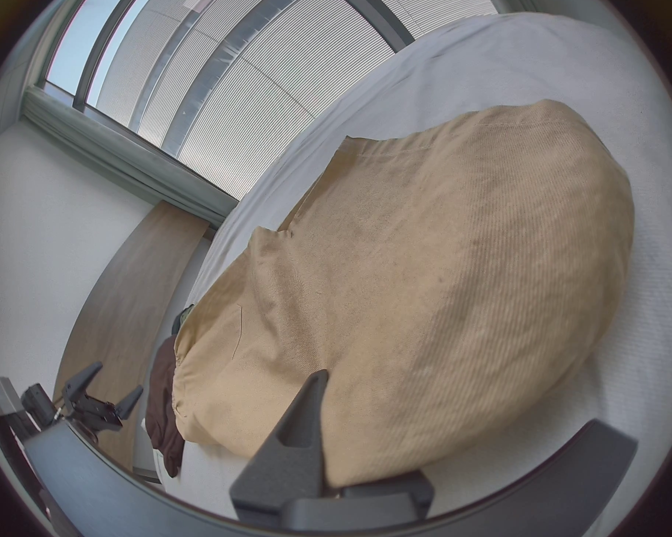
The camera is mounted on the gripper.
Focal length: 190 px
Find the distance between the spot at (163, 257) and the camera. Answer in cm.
84.1 cm
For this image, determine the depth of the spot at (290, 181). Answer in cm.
36.9 cm
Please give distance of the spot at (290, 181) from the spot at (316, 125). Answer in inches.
15.5 in
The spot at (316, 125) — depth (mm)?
583 mm
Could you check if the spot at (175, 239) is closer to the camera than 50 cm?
No
